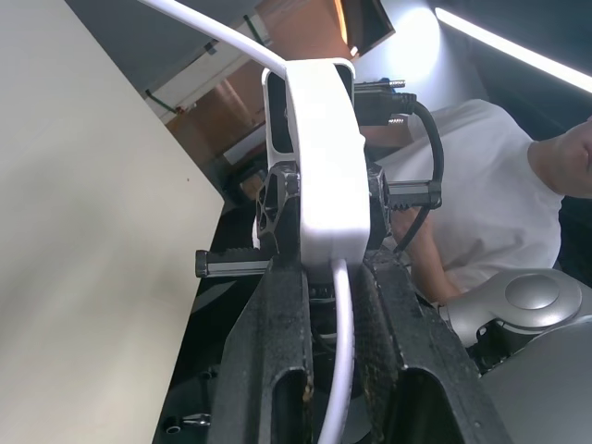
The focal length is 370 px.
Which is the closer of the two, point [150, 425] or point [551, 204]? point [150, 425]
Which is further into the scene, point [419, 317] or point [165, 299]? point [165, 299]
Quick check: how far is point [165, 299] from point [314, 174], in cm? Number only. 40.2
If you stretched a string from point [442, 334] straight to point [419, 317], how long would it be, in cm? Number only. 0.5
